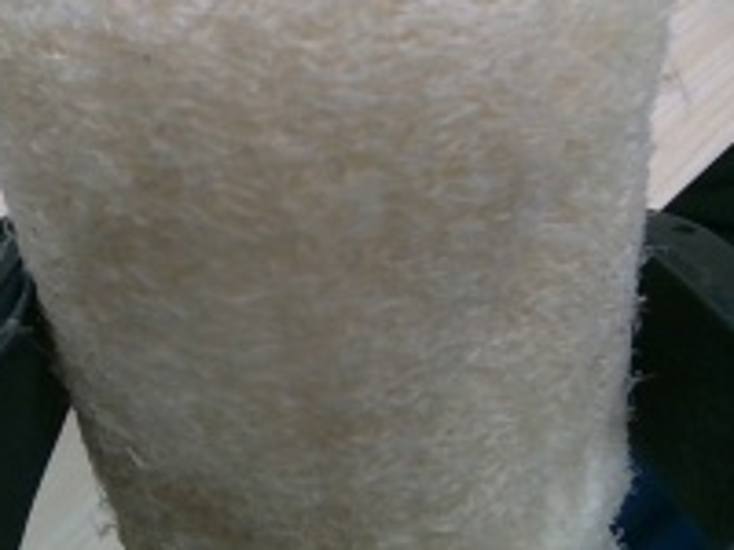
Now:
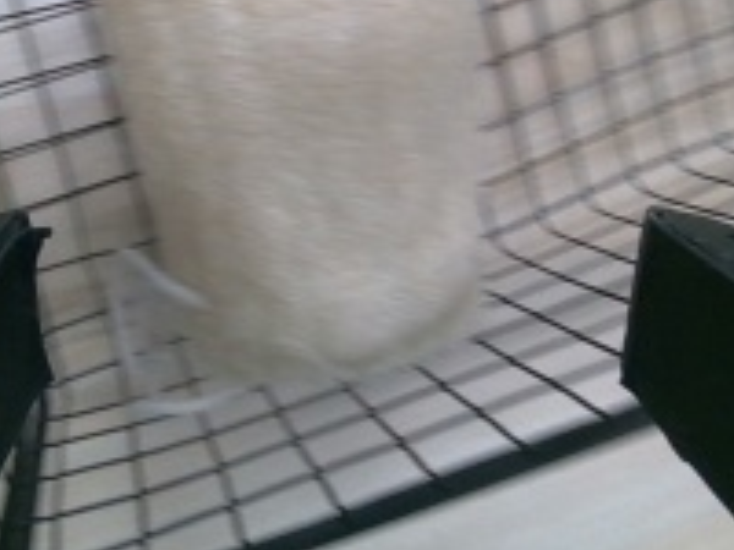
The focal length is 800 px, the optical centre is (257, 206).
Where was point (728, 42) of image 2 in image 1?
out of view
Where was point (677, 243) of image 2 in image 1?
on the gripper
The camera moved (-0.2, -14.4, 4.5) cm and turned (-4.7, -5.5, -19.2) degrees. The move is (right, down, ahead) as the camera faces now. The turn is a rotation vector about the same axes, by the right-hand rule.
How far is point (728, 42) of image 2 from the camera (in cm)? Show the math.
Match in image 1: out of view, so can't triangulate
Estimated depth ≈ 20.2 cm
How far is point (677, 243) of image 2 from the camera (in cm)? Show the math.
Match in image 1: it moves with the camera, so can't triangulate
Estimated depth ≈ 8.6 cm
